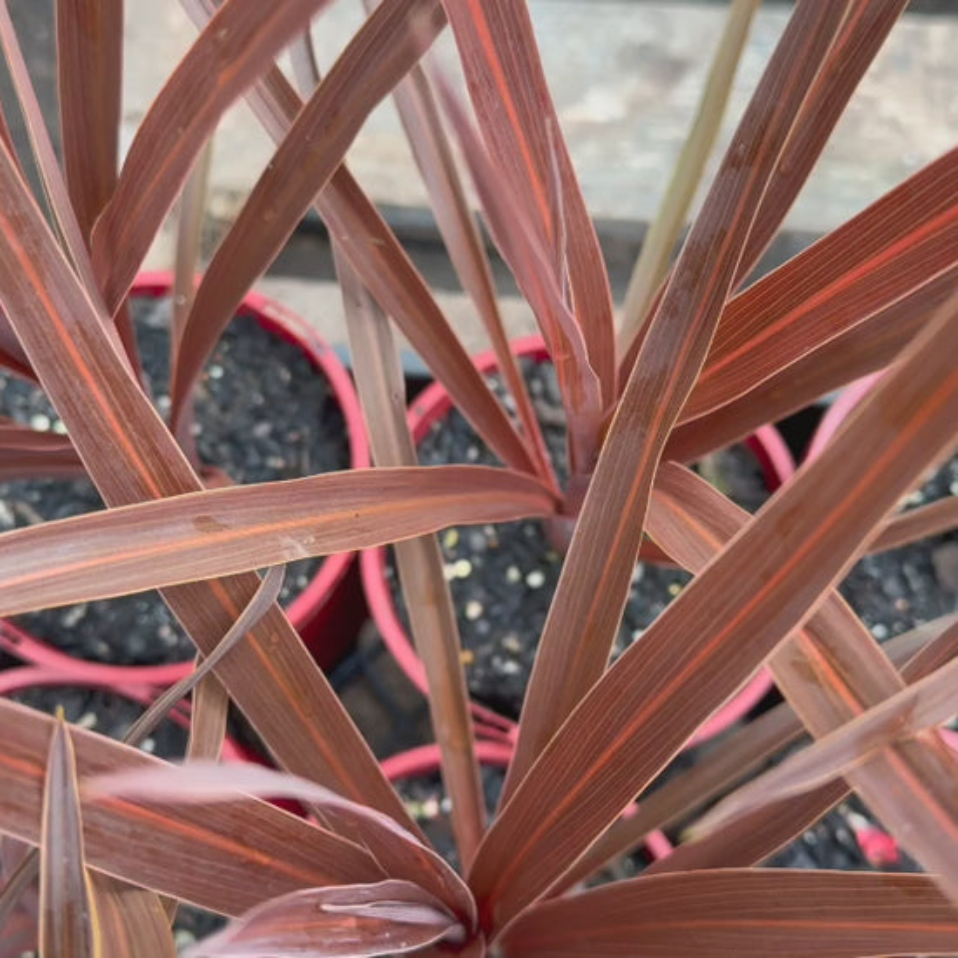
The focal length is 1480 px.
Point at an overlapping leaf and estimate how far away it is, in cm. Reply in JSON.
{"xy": [418, 561], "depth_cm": 57.5}
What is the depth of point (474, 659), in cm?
71.8
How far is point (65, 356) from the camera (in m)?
0.479
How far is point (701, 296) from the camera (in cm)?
49.8
